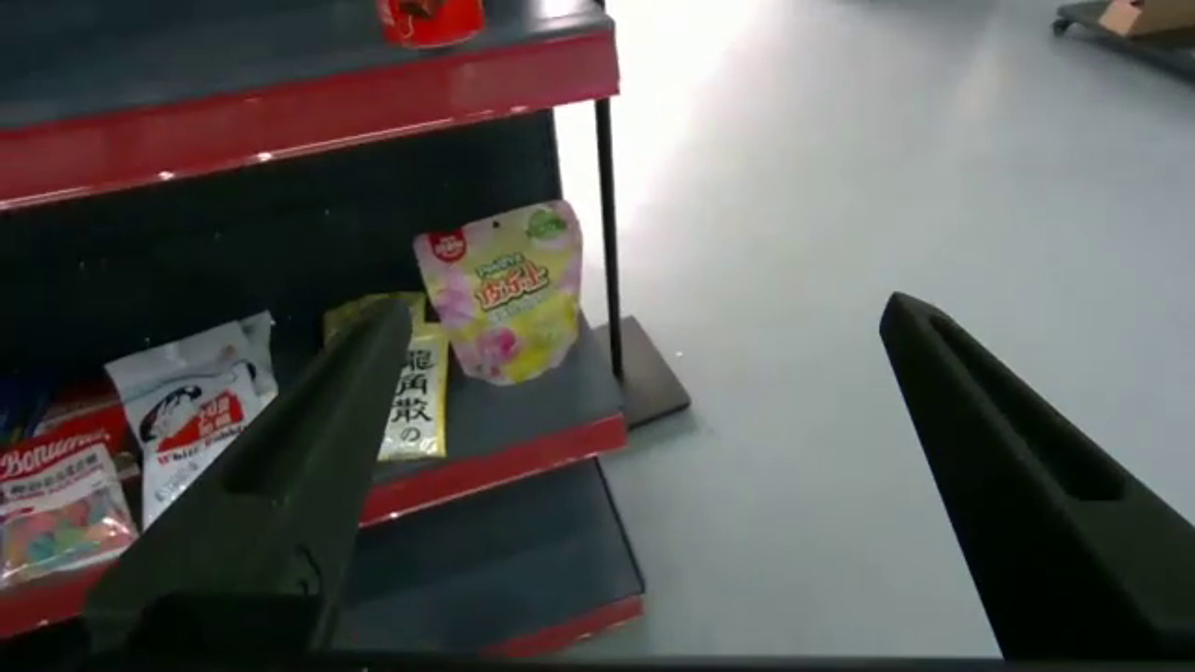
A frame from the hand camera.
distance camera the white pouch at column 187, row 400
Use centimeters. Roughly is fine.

68 cm.

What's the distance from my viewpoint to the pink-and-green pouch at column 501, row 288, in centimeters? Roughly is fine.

66 cm.

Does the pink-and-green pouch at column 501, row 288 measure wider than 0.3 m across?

No.

